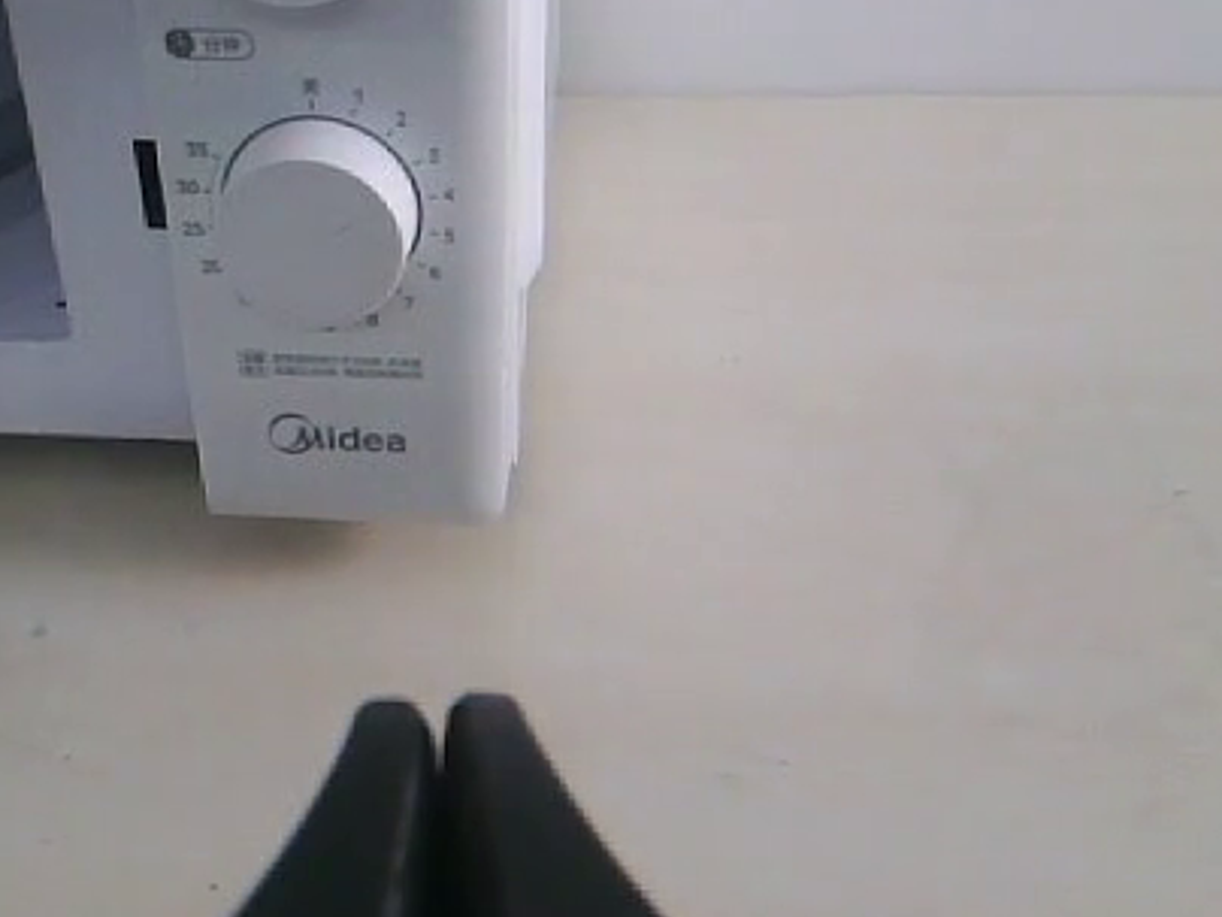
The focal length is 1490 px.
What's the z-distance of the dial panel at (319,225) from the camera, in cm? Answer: Its depth is about 32.5 cm.
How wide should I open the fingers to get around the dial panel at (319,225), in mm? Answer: roughly 44 mm
